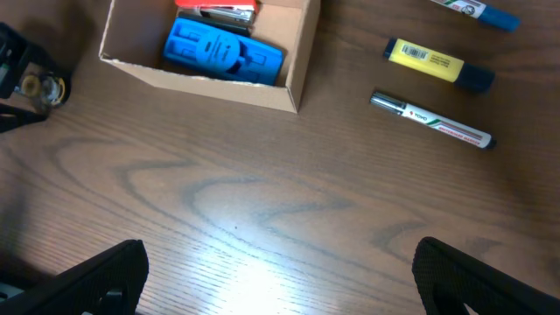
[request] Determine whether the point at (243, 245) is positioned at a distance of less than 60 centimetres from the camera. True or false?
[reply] True.
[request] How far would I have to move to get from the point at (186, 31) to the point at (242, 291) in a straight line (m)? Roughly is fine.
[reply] It's about 0.32 metres.
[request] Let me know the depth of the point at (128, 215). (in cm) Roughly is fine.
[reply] 36 centimetres, roughly.
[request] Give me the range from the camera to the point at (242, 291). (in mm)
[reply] Its depth is about 336 millimetres.
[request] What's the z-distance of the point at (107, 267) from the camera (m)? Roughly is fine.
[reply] Its depth is about 0.08 metres.
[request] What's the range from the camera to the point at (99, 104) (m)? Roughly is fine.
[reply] I'd estimate 0.38 metres.
